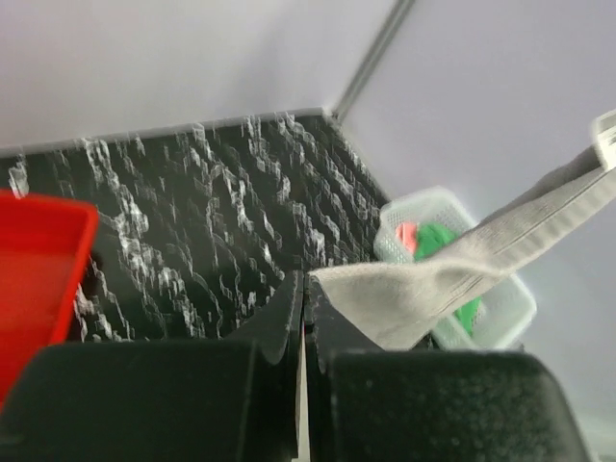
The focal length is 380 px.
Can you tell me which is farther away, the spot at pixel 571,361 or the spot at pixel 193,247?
the spot at pixel 571,361
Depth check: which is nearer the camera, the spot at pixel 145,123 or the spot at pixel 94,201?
the spot at pixel 94,201
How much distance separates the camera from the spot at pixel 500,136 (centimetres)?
about 78.8 centimeters
